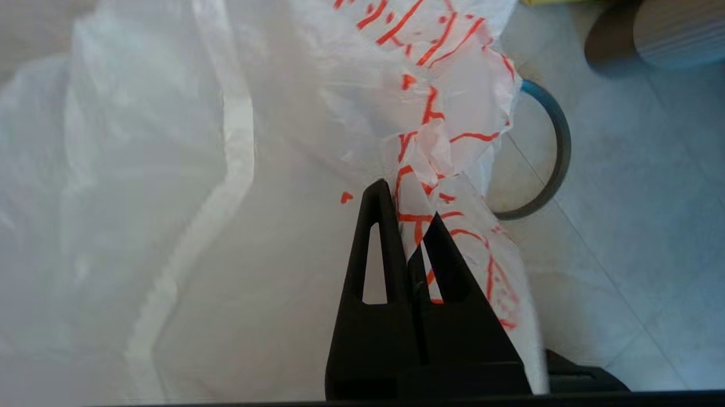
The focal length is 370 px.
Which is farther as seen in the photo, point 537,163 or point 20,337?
point 537,163

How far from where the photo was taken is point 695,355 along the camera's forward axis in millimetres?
815

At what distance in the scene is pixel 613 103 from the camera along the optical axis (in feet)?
2.370

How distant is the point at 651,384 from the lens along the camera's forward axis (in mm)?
791

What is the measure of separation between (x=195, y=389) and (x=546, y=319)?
660 millimetres

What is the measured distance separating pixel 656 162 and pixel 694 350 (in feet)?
1.438

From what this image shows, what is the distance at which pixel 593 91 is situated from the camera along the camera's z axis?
0.711 metres

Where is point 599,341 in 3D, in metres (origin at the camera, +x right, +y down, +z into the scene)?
(0.494, 0.288, 0.763)

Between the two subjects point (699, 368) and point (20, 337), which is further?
point (699, 368)

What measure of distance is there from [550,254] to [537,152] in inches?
8.00

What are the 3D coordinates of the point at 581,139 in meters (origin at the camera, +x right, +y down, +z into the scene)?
(0.424, -0.124, 0.714)

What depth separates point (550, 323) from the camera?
0.735 m

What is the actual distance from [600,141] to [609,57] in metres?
0.156

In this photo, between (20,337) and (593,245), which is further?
(593,245)

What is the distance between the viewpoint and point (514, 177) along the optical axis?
0.691 m

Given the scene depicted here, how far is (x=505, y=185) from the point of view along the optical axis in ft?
2.261

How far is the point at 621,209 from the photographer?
0.747m
